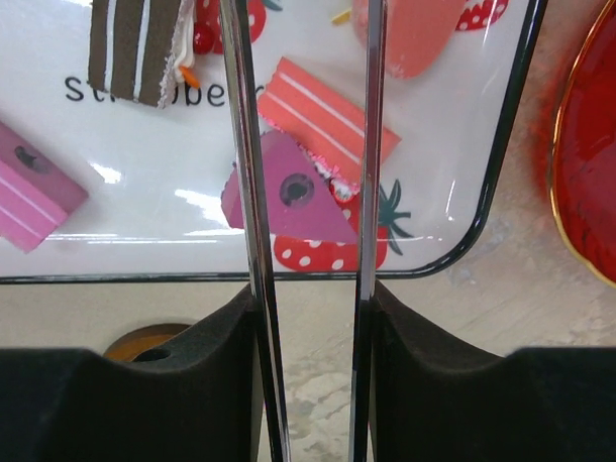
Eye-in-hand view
The white strawberry-print tray near (452,141) lies at roughly 9.0 inches from the camera.
Pixel (21,346) lies at roughly 10.2 inches from the camera.
Pixel (283,233) lies at roughly 7.7 inches from the camera.
Pixel (522,131) lies at roughly 9.3 inches from the camera.
Pixel (419,442) lies at roughly 2.4 inches from the camera.
Pixel (180,207) lies at roughly 9.0 inches from the camera.
In camera coordinates, pixel (403,22) has a depth of 7.0 inches.
The depth of pixel (4,330) is 10.0 inches.
